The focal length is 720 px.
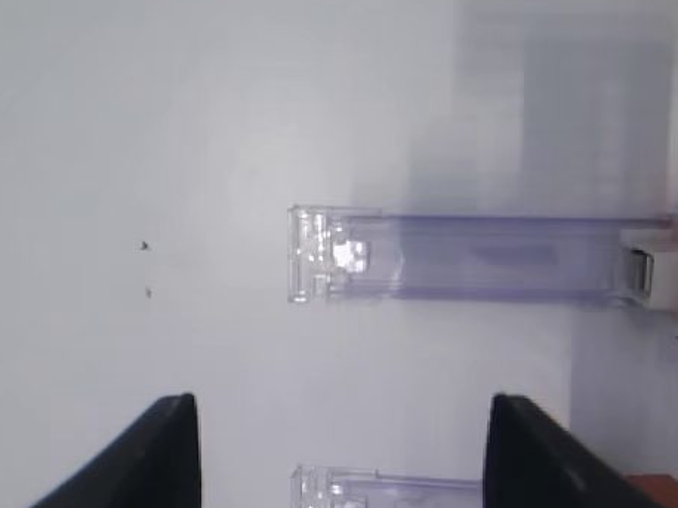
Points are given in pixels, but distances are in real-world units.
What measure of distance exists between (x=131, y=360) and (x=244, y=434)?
0.191 feet

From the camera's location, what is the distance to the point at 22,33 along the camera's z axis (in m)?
0.288

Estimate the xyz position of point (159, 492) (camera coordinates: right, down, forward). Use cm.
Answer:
(-2.4, 3.2, 9.7)

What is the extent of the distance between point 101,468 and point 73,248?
230mm

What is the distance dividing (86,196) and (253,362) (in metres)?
0.097

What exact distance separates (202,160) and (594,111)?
151mm

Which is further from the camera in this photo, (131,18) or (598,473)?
(131,18)

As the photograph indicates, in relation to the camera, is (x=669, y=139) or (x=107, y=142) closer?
(x=669, y=139)

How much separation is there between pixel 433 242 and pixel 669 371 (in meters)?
0.106

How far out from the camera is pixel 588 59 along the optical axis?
0.873 feet

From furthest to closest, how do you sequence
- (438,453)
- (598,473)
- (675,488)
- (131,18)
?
(438,453) → (131,18) → (675,488) → (598,473)

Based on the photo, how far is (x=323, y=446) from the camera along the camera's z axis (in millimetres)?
309

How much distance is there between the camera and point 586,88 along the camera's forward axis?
0.268m

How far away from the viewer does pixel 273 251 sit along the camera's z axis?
294 mm

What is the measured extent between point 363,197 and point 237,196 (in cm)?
5.1

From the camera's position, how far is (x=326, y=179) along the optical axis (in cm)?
28.6

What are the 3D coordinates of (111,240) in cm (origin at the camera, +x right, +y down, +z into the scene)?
(-9.4, -0.6, 30.1)

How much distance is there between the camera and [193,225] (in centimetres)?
29.6

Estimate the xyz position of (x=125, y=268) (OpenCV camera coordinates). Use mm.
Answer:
(-89, 6, 303)

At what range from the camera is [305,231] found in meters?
0.291

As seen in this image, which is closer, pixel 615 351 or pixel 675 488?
pixel 675 488

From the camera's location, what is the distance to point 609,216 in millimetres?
277

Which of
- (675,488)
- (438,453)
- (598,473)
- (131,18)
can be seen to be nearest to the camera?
(598,473)
